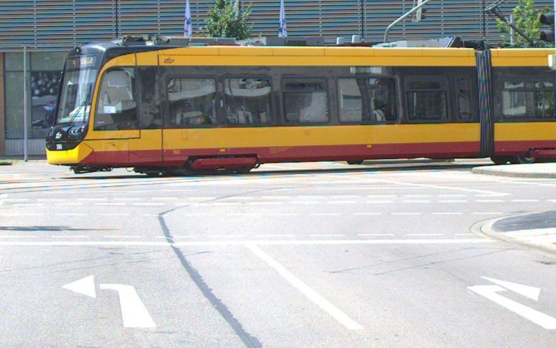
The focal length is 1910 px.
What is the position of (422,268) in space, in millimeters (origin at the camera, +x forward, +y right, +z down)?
(20081, 1518, 988)

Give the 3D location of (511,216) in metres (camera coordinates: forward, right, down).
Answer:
(30.65, 3.74, 0.67)

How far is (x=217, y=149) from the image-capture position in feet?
161

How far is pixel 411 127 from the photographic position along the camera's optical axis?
172 ft

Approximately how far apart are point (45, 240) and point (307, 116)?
2704cm

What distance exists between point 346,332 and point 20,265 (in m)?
6.70

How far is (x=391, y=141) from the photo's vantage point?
51.7 meters

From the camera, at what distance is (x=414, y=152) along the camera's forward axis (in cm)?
5255

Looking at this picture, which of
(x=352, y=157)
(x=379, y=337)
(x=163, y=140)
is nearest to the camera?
(x=379, y=337)

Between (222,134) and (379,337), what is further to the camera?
(222,134)

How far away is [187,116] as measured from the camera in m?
48.7

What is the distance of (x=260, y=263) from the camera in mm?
20755

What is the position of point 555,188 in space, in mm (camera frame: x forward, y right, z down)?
(38408, 5568, 289)

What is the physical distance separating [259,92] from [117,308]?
36773 millimetres

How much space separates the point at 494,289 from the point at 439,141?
115ft

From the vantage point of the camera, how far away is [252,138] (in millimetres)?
49614

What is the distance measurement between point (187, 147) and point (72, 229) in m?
22.3

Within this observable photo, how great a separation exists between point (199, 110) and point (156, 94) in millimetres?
1225

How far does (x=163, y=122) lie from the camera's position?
47.8 m

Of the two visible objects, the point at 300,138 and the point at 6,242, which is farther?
the point at 300,138

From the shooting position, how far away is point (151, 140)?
1893 inches

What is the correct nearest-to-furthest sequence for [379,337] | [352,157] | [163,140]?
[379,337]
[163,140]
[352,157]

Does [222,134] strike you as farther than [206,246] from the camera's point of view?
Yes
